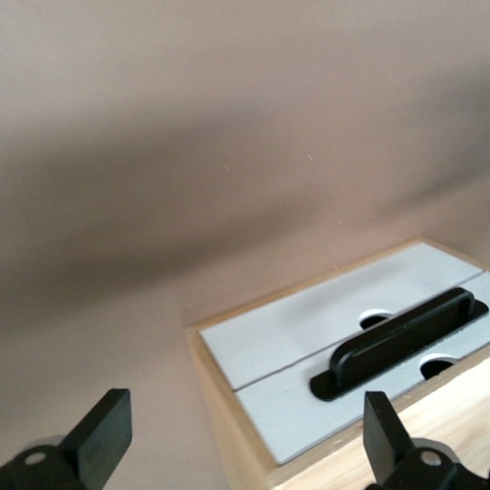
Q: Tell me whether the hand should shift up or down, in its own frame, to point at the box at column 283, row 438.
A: Go down.
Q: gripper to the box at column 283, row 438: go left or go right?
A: Confirmed: right.
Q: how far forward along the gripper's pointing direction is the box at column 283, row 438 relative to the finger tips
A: 4.7 inches ahead.
